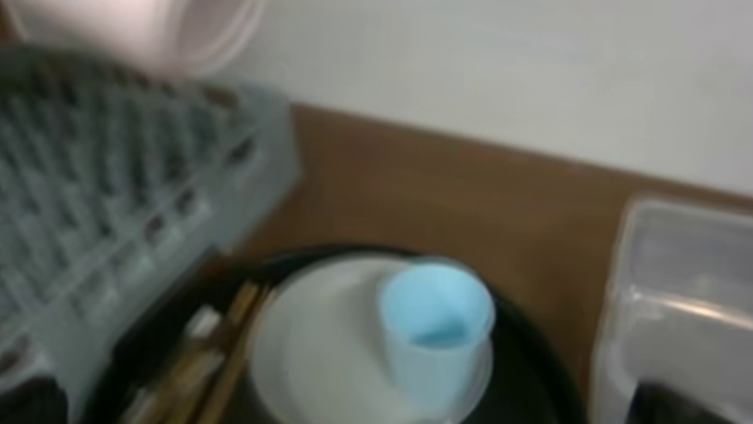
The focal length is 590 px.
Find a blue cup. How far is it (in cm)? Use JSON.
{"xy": [438, 309], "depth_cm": 43.6}
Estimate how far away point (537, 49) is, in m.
0.633
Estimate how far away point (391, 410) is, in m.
0.428
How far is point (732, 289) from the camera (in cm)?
46.0
